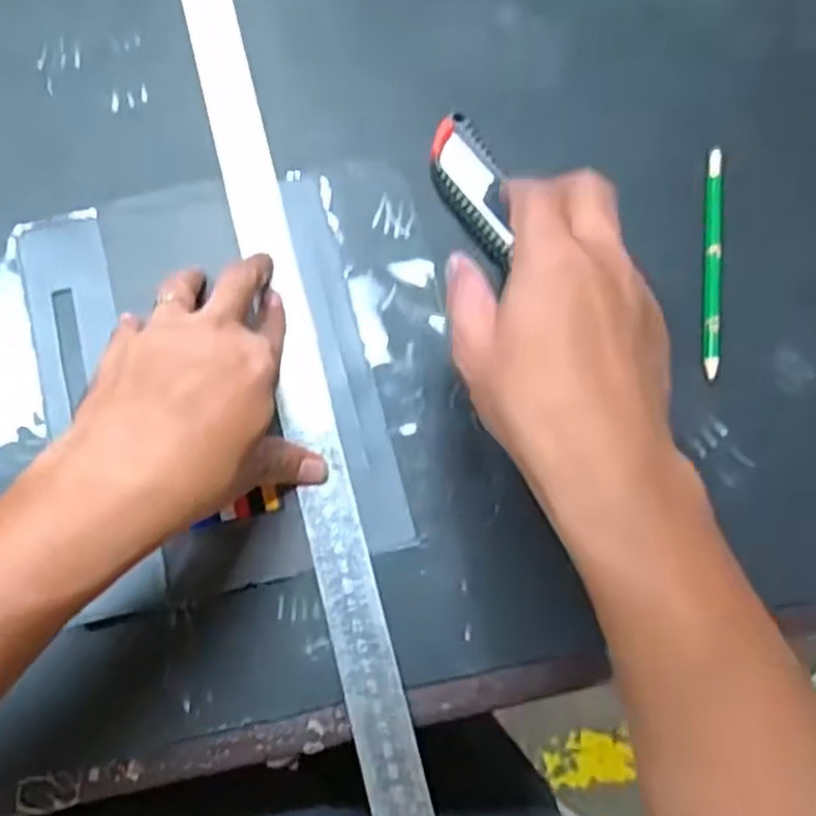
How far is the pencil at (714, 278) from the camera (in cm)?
44.2
